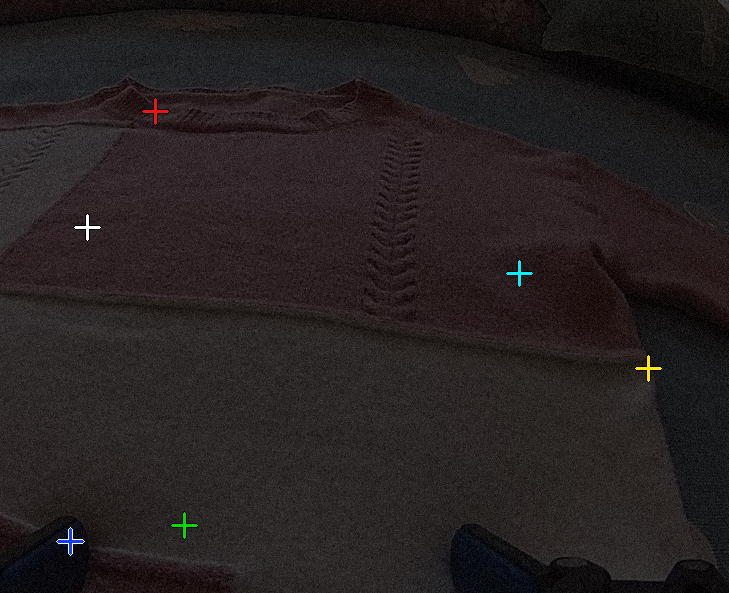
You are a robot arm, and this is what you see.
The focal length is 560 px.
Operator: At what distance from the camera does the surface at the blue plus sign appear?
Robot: Roughly 11 centimetres from the viewpoint.
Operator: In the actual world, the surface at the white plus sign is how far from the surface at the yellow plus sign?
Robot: I get 25 centimetres.
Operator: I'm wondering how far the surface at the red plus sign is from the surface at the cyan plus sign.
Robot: Roughly 28 centimetres in a straight line.
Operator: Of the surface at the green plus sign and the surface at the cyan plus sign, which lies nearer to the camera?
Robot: The surface at the green plus sign is the nearer one.
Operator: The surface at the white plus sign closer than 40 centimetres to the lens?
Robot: yes
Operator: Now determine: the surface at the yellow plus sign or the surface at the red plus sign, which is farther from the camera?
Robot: The surface at the red plus sign is further.
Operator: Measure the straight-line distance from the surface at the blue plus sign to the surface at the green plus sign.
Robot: That's roughly 3 centimetres.
